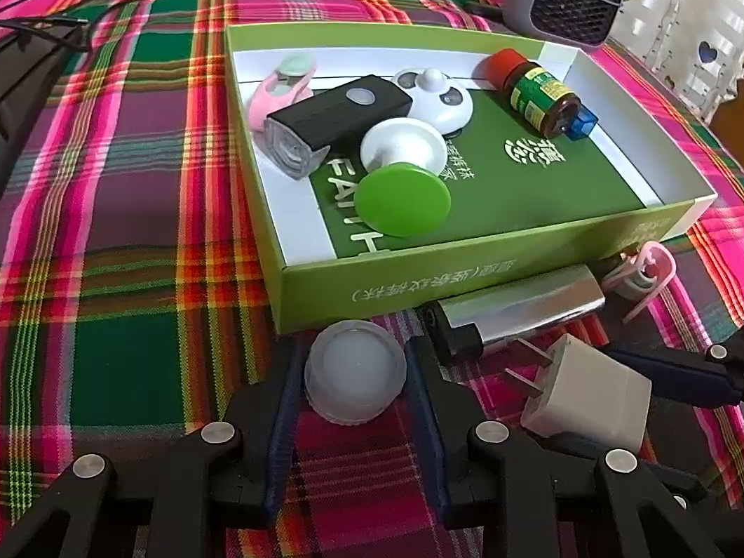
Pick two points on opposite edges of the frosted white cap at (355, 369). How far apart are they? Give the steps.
Physical size ≈ 3.0 cm
Edges: (340, 424), (369, 322)
Size in pixels = sqrt((369 - 340)^2 + (424 - 322)^2) = 106 px
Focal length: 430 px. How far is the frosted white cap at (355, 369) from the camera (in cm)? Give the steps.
Depth = focal length * physical size / size in pixels = 430 * 3.0 / 106 = 12.2 cm
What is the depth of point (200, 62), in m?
0.221
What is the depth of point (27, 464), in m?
0.088
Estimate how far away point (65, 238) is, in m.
0.138
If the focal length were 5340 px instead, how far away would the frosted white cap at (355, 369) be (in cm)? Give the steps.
Depth = focal length * physical size / size in pixels = 5340 * 3.0 / 106 = 151.1 cm
